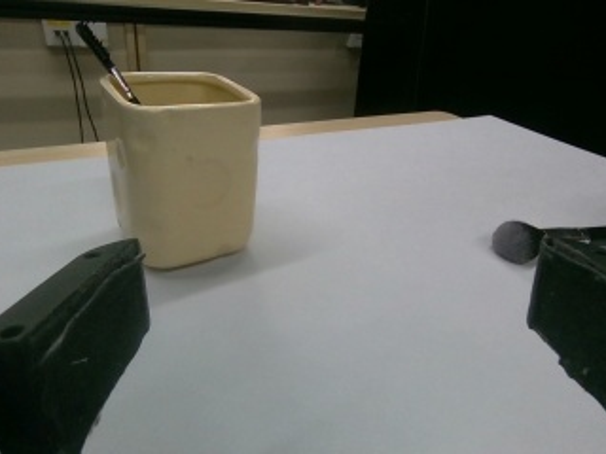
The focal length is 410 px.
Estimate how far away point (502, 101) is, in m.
1.23
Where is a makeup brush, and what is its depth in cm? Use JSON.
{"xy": [519, 237], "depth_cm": 31.6}
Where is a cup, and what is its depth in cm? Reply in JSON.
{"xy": [180, 137], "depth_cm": 22.2}
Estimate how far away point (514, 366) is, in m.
0.23
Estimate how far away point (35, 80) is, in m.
1.22
